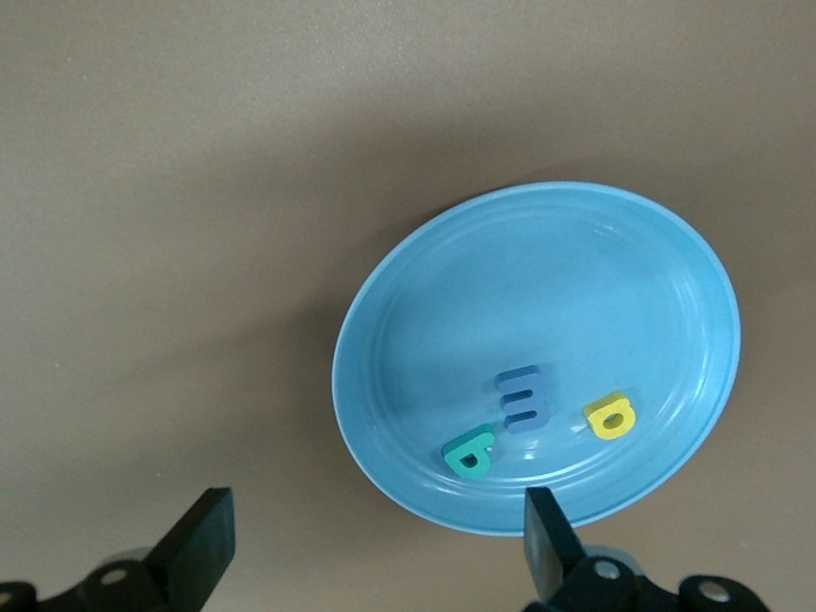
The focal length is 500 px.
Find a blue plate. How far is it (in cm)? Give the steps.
Location: (579, 283)
Opposite edges: (333, 391), (738, 323)
Size in the image = sqrt((738 - 333)**2 + (391 - 323)**2) = 411 px
Real size ~ 19.2 cm
Depth = focal length * real size / size in the image = 500 * 19.2 / 411 = 23.4 cm
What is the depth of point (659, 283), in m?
0.237
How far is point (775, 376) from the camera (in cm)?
27.4
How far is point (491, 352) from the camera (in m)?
0.254
